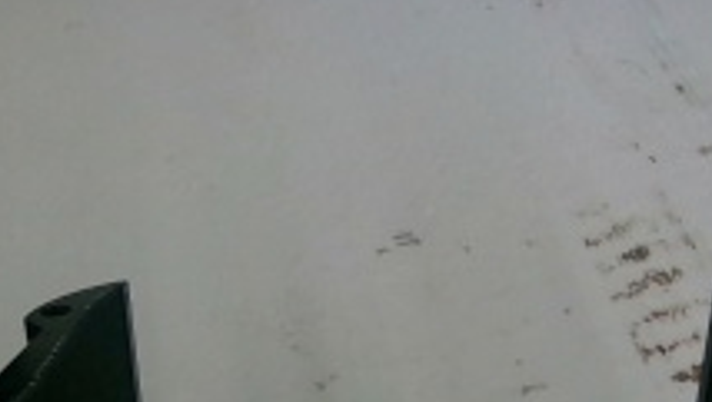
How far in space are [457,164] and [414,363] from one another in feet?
0.270

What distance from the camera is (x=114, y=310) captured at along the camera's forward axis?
9.8 cm

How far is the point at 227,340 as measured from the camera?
0.227 m

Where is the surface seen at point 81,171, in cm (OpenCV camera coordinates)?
(-9.9, -1.1, 26.1)

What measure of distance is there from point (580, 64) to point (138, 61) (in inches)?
7.07

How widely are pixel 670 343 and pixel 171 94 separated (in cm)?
20.2

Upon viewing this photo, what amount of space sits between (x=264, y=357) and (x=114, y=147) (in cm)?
10.1

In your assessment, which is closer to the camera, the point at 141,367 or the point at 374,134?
the point at 141,367

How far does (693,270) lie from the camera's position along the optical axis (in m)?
0.252

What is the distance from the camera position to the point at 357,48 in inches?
11.97

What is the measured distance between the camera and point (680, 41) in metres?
0.317

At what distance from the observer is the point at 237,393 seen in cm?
21.7

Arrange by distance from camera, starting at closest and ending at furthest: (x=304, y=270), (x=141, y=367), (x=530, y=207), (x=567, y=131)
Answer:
(x=141, y=367), (x=304, y=270), (x=530, y=207), (x=567, y=131)

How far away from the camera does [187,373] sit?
0.219 meters

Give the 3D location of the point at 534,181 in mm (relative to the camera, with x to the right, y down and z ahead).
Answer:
(65, -7, 270)

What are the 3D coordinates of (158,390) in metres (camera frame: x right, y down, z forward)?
(-0.061, 0.058, 0.216)

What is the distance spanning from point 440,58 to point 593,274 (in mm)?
110

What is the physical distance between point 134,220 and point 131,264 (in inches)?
0.68

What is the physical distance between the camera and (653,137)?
286mm

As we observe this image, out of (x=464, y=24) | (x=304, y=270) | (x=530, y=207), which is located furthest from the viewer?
(x=464, y=24)

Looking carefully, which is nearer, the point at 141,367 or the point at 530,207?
the point at 141,367

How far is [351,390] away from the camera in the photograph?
220mm

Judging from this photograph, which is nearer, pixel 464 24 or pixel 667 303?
pixel 667 303
